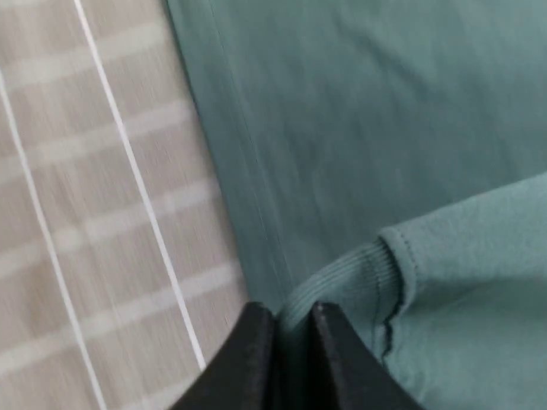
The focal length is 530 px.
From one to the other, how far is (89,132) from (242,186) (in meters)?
0.081

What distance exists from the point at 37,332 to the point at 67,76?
12.6 centimetres

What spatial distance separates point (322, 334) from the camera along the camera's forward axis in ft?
0.321

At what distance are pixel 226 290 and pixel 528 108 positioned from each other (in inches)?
6.45

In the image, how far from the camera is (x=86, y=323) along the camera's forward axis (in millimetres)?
252

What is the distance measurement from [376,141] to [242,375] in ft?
0.624

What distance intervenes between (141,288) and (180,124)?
8.3 centimetres

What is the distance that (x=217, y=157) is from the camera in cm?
26.7

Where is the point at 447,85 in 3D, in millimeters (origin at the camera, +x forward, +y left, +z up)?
(253, -82, 57)

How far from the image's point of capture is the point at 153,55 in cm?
27.5

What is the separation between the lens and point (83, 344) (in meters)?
0.250

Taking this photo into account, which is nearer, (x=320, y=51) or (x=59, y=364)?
(x=59, y=364)

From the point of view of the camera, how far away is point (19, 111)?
269mm

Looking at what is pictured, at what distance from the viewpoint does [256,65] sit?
274mm

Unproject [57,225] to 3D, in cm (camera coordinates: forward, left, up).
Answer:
(26.0, 10.4, -1.0)

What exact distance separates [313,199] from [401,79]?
0.242 feet

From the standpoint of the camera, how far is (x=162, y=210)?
0.262 meters

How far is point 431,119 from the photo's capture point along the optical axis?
25.2 cm

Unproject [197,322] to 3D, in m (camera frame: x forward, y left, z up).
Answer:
(0.253, 0.036, -0.055)

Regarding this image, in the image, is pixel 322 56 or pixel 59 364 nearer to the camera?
pixel 59 364
